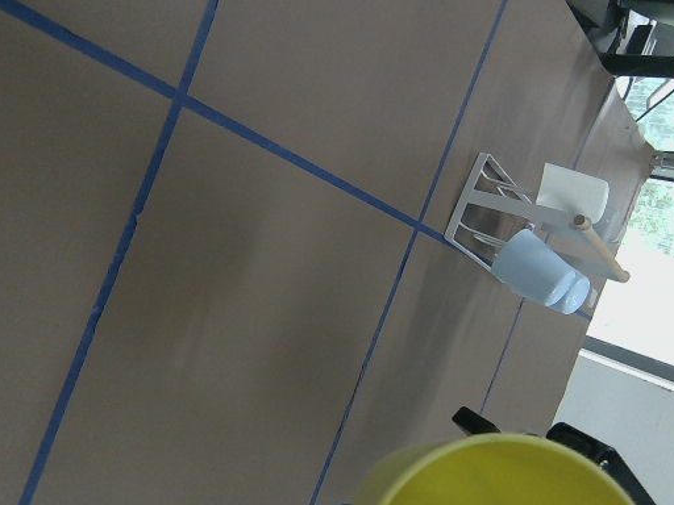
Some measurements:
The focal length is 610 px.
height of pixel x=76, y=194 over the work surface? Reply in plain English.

It's 0 millimeters up.

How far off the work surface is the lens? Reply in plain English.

It's 439 millimeters up.

